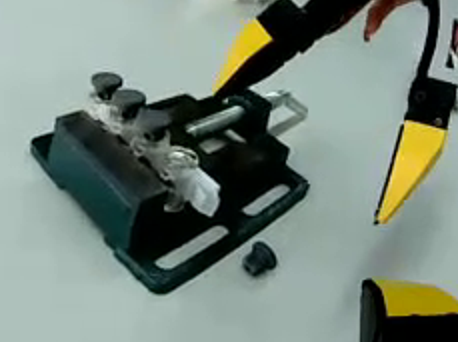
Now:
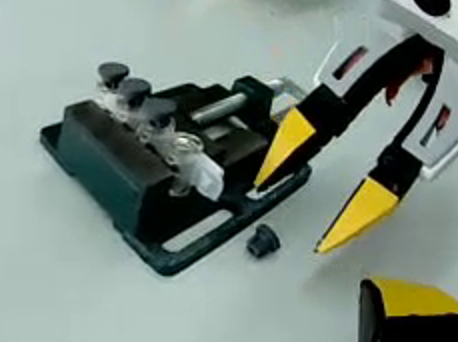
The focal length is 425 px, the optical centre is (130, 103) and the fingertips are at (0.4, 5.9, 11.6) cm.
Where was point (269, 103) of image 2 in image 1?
[266, 115]
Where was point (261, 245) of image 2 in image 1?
[257, 262]
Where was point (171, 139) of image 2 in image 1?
[165, 152]
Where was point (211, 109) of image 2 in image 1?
[206, 121]
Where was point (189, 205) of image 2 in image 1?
[183, 221]
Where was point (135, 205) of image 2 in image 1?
[127, 220]
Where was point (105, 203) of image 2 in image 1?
[96, 217]
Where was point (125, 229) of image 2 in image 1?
[116, 244]
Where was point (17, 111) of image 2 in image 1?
[10, 115]
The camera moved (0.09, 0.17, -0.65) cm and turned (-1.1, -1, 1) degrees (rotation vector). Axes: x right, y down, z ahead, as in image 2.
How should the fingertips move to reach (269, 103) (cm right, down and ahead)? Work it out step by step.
In image 1: (266, 115)
Lens distortion: small
Without the rotation = (266, 115) rotated by (1.1, 1, -1) degrees = (274, 104)
Parallax in x = 274 - 269 = 5 px, too small to triangulate
Depth by eye ≈ 30.7 cm
Right of the camera ≈ 10.4 cm
Down from the camera ≈ 0.0 cm
Offset = (right, down, depth) - fingertips = (10.4, 0.0, 30.7) - (0.4, 5.9, 11.6) = (10.0, -5.9, 19.1) cm
Between the fingers? no
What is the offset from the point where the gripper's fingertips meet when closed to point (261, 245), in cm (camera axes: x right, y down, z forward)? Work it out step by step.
In image 1: (257, 262)
Lens distortion: too large to triangulate
Depth by eye ≈ 22.7 cm
Right of the camera ≈ 7.6 cm
Down from the camera ≈ 8.2 cm
Offset = (right, down, depth) - fingertips = (7.6, 8.2, 22.7) - (0.4, 5.9, 11.6) = (7.2, 2.3, 11.1) cm
Between the fingers? no
